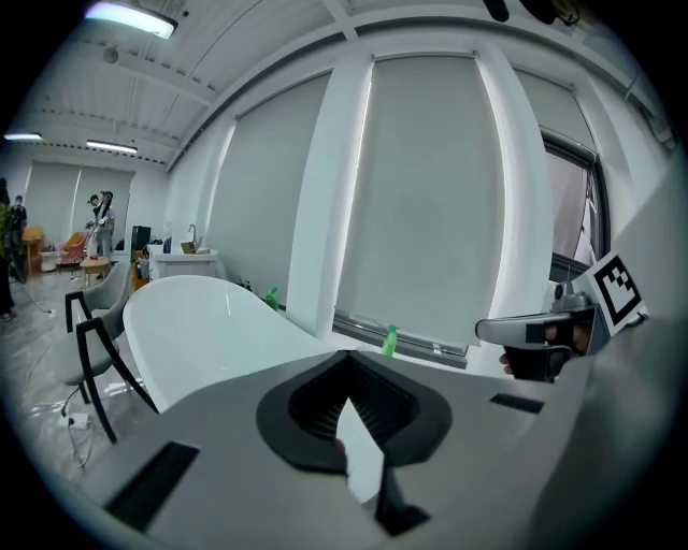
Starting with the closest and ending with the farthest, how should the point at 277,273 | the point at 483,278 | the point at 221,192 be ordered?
1. the point at 483,278
2. the point at 277,273
3. the point at 221,192

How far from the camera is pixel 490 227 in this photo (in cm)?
56.7

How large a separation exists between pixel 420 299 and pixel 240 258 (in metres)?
1.361

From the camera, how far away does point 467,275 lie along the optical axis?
62.5cm

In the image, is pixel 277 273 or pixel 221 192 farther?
pixel 221 192

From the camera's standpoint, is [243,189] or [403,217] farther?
[243,189]

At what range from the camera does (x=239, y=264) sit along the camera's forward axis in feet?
4.068

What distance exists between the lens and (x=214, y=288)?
84.2 cm

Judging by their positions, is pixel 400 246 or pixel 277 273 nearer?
pixel 400 246

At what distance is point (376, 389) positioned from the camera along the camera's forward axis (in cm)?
7.4

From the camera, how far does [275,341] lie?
0.758 m

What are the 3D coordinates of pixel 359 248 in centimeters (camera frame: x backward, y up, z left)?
(-82.4, 12.3, -7.7)

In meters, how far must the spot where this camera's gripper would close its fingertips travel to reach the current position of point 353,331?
0.902

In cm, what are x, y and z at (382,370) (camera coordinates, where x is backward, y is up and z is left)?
(-7.7, -5.2, -2.0)

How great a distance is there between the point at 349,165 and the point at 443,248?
0.615 meters

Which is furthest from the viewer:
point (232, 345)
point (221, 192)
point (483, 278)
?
point (221, 192)

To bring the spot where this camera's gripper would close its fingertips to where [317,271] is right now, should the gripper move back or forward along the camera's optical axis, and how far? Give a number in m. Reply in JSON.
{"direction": "forward", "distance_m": 0.625}

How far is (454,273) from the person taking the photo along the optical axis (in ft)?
2.126

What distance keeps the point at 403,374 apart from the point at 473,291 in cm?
77.4

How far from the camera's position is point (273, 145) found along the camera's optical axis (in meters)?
1.054

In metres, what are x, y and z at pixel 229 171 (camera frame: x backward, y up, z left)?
(-1.322, 1.059, 1.199)

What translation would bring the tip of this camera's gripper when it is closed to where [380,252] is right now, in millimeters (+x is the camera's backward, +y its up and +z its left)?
(-673, 150, -166)

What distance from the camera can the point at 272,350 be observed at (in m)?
0.762

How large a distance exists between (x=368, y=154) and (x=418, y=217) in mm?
456

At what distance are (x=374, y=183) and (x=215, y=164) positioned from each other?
6.218 ft

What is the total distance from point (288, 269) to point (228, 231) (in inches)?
33.66

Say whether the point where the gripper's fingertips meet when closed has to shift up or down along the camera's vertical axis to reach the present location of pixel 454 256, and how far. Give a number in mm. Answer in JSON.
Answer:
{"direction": "up", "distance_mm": 127}
